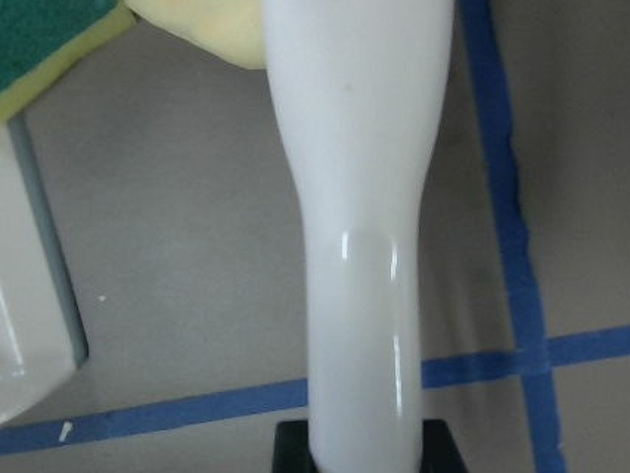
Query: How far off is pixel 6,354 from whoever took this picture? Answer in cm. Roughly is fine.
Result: The camera is separated from pixel 6,354 by 22 centimeters.
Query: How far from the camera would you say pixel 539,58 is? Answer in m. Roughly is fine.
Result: In this image, the depth of pixel 539,58 is roughly 0.19 meters.
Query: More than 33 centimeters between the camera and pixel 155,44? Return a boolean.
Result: False
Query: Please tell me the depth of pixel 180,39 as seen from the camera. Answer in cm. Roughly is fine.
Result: The depth of pixel 180,39 is 20 centimeters.
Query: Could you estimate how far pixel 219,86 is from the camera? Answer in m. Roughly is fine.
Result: Looking through the camera, pixel 219,86 is about 0.20 meters away.
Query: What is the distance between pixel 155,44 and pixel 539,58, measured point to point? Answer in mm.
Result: The distance of pixel 155,44 from pixel 539,58 is about 111 millimeters.
